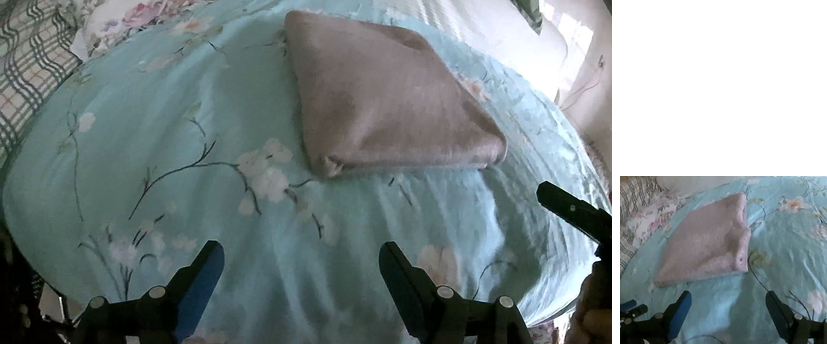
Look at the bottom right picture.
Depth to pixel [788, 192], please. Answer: Measured from the camera, pixel [788, 192] is 31.2 cm away.
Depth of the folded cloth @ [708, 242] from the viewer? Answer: Relative to the camera, the folded cloth @ [708, 242] sits at a depth of 22.7 cm.
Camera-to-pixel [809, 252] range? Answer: The estimated depth of pixel [809, 252] from the camera is 14.4 cm.
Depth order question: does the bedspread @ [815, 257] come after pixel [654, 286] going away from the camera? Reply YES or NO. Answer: NO.
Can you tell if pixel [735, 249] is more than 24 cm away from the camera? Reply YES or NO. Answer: NO.
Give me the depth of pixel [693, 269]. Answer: The range from the camera to pixel [693, 269] is 20.1 cm.
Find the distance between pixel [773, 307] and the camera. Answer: Pixel [773, 307] sits 8.6 cm from the camera.
